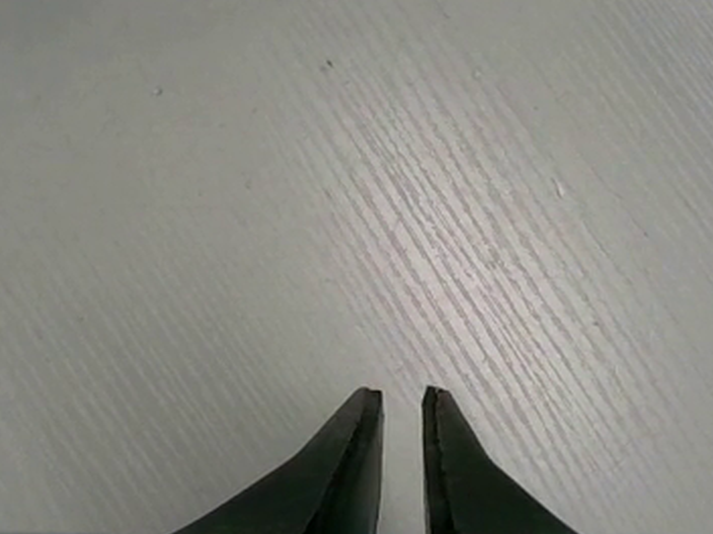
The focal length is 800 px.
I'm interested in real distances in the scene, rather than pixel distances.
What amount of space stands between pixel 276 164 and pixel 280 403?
7.4 centimetres

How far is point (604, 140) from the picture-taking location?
0.828ft

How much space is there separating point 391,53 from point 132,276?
10.8cm

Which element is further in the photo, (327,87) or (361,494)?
(327,87)

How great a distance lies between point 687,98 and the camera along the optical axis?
25.4 centimetres

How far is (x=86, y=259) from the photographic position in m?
0.252

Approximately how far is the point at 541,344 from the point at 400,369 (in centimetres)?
4.5

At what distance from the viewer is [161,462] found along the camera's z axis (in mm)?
241

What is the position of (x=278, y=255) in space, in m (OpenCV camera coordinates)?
(-0.024, -0.003, 0.250)

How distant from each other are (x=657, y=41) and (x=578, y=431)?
0.131 metres

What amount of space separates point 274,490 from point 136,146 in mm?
183

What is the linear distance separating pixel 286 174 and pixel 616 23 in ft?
0.391

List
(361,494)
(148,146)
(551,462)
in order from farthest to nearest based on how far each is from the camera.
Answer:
(148,146), (551,462), (361,494)

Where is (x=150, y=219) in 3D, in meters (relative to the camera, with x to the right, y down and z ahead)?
(-0.063, -0.014, 0.253)

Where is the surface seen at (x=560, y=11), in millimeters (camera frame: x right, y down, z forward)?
(67, -84, 261)

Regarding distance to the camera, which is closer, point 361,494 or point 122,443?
point 361,494

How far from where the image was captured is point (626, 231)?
247mm

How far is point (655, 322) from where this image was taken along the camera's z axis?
9.52 inches

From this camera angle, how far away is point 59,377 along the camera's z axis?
0.246 metres

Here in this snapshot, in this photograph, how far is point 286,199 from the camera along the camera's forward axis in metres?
0.253

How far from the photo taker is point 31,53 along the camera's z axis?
10.40 inches

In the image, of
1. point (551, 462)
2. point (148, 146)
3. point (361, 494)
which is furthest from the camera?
point (148, 146)
